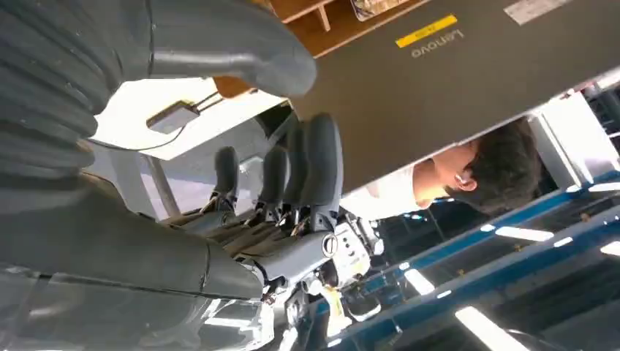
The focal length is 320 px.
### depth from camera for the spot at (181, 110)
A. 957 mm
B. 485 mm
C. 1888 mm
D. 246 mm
B

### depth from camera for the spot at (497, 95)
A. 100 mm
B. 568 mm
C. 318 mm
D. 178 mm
C

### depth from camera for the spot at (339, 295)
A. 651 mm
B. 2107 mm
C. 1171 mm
B

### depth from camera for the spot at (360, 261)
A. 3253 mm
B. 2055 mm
B

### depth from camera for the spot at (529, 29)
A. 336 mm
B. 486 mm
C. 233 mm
A

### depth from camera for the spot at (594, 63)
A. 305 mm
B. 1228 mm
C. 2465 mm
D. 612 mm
A

